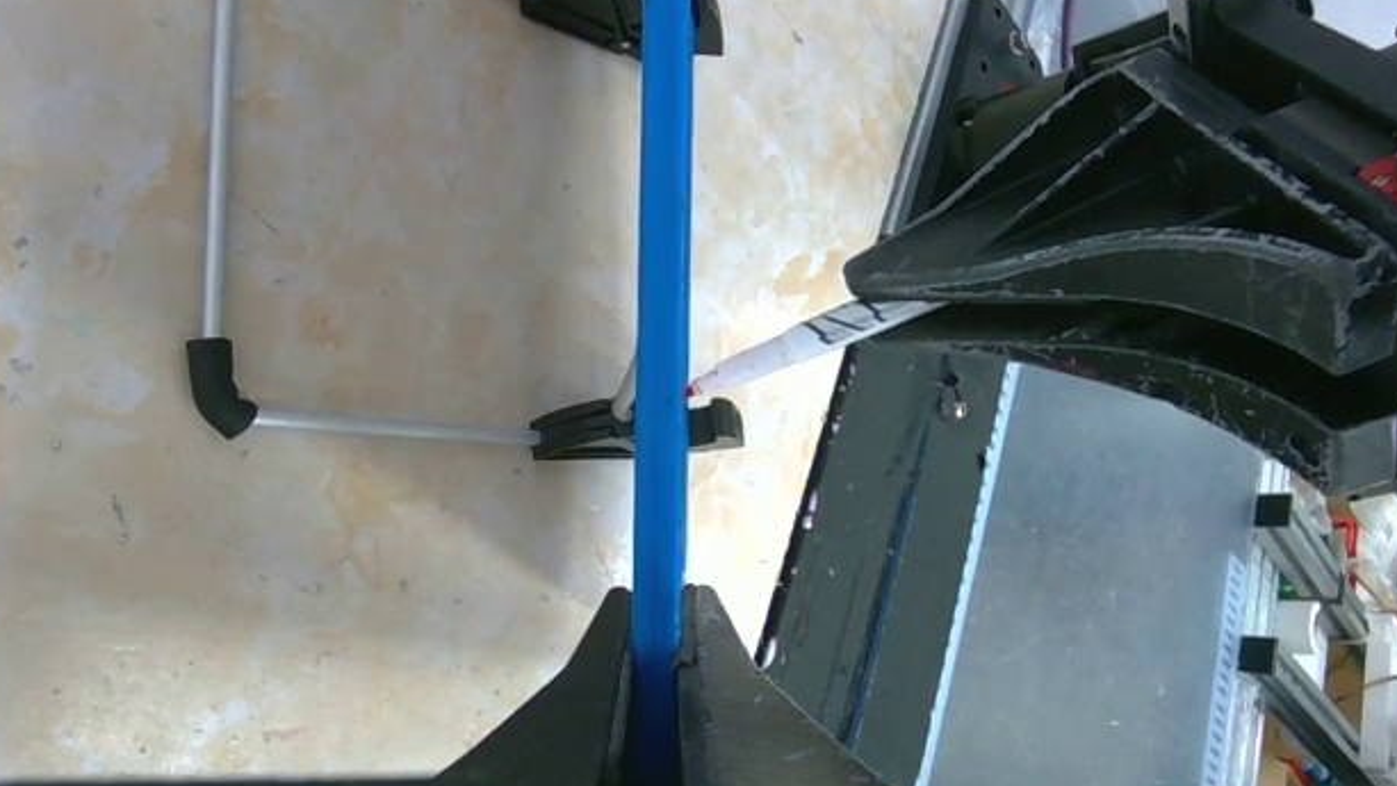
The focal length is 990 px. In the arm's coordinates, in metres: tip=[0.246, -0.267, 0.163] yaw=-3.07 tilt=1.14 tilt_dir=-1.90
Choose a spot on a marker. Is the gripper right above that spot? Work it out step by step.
Marker: pixel (855, 322)
Going straight down, the gripper lands at: (292, 605)
Gap right in the image ≈ 0.101 m
Gap up in the image ≈ 0.074 m
Image right, in the arm's axes = (cos(yaw), sin(yaw)) = (cos(-3.07), sin(-3.07)) = (-0.997, -0.072)
Image up, in the arm's axes = (-sin(yaw), cos(yaw)) = (0.072, -0.997)
Move = gap right × image right + gap up × image up = 0.101 × (-0.997, -0.072) + 0.074 × (0.072, -0.997) = (-0.095, -0.081) m
Goal = tip + move = (0.246, -0.267) + (-0.095, -0.081) = (0.151, -0.348) m
Length of the move = √((-0.095)² + (-0.081)²) = 0.125 m
Lined up (within 0.02 m)? 0.125 ≥ 0.02, so no
